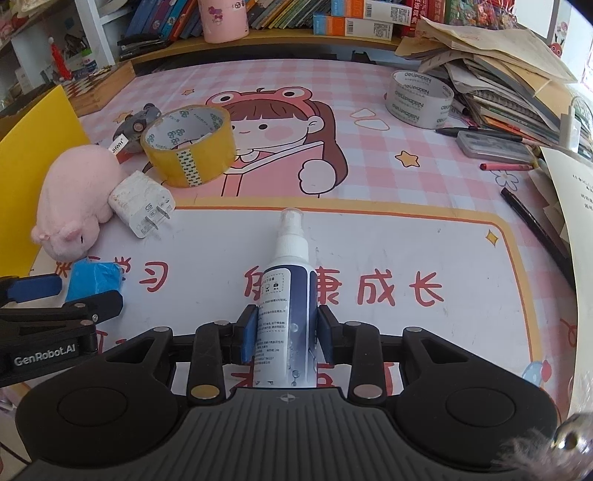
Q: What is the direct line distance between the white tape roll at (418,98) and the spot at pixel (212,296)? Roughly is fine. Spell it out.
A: Twenty-nine centimetres
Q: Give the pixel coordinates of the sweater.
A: Not in the image
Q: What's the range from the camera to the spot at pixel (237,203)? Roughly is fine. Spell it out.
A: Twenty-two centimetres
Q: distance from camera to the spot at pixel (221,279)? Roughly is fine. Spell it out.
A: Nineteen centimetres
